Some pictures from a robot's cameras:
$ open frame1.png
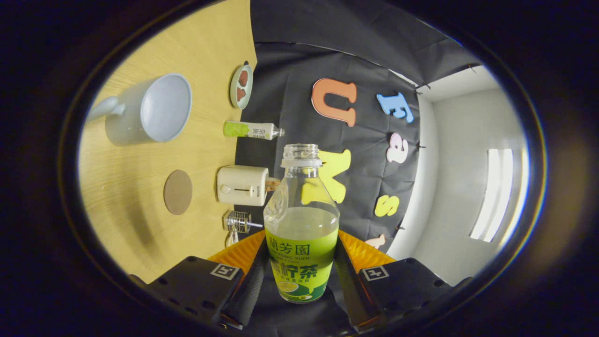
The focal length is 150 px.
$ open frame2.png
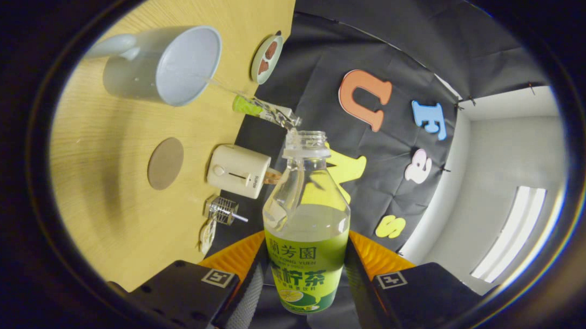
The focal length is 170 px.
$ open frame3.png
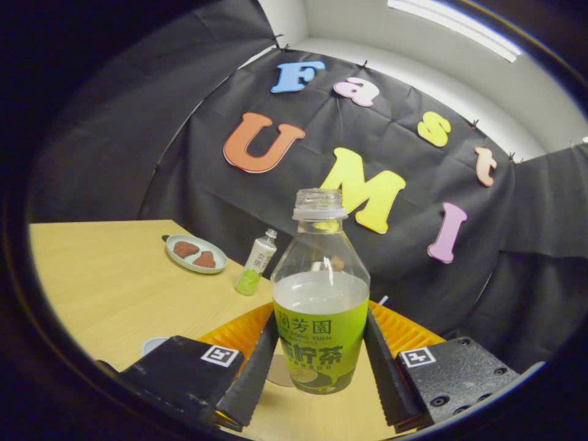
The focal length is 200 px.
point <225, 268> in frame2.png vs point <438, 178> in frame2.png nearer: point <225, 268> in frame2.png
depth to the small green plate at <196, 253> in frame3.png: 58.0 cm
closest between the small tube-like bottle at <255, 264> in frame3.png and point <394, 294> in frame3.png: the small tube-like bottle at <255, 264> in frame3.png
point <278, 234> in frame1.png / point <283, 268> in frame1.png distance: 4.5 cm
